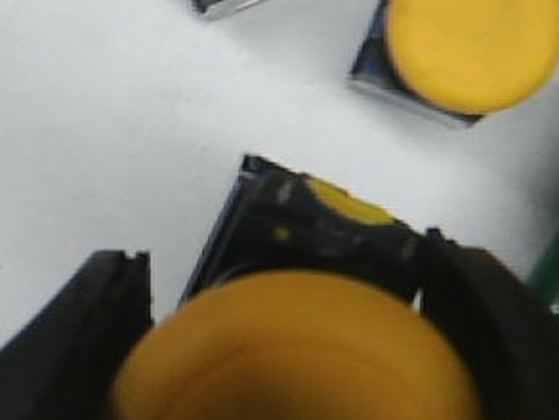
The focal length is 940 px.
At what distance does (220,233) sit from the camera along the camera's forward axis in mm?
120

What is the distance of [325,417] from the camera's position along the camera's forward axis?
0.301ft

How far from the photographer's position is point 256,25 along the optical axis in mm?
270

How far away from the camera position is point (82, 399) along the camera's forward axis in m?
0.085

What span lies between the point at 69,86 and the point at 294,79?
6.5 centimetres

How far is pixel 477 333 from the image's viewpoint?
9.5 cm

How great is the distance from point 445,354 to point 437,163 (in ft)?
0.596

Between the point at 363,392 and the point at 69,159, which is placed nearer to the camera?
the point at 363,392

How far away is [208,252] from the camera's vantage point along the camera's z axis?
0.122m

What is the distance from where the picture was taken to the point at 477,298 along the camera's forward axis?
3.86 inches

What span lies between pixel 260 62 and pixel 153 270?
0.067 m

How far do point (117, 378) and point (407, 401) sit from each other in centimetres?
2.8

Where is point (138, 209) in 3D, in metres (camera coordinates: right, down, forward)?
(-0.041, 0.000, 0.272)

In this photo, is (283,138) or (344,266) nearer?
(344,266)

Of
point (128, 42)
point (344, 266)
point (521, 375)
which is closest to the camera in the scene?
point (521, 375)

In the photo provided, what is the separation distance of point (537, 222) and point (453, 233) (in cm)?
2.4

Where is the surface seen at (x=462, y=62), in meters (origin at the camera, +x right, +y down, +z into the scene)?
(0.039, -0.031, 0.196)

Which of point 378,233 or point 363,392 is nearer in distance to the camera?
point 363,392

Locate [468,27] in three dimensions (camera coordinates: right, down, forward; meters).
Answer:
(0.040, -0.038, 0.195)

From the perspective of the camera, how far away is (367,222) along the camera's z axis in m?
0.116

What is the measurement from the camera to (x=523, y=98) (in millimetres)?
199

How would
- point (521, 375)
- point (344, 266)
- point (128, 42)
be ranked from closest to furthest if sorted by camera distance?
point (521, 375) < point (344, 266) < point (128, 42)
